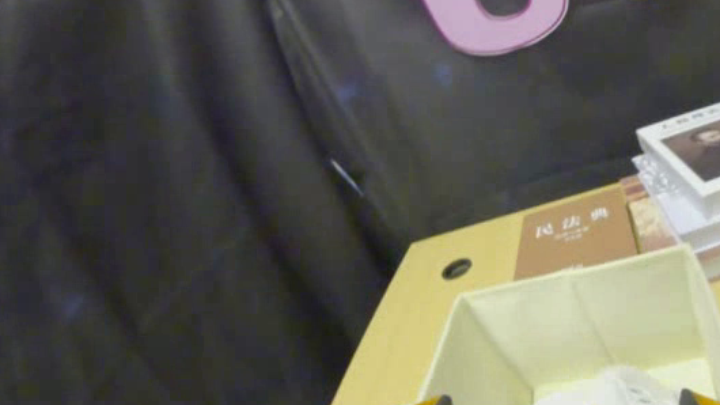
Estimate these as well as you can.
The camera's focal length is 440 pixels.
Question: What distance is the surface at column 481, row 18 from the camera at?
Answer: 72.7 cm.

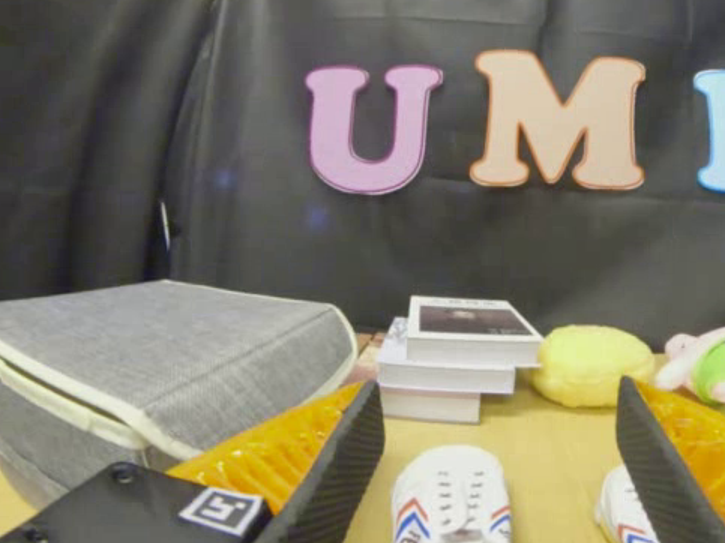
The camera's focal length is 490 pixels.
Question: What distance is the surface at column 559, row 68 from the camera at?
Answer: 82.2 cm.

